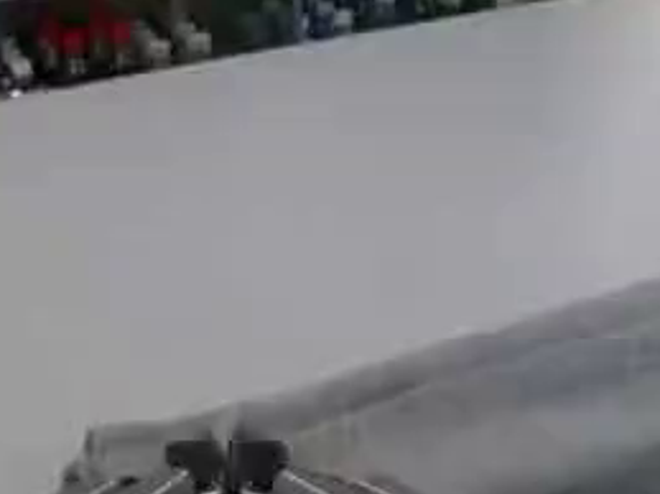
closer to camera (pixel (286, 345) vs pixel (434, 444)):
Pixel (434, 444).
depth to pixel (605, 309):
31.2 cm.
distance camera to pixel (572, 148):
43.4 cm.
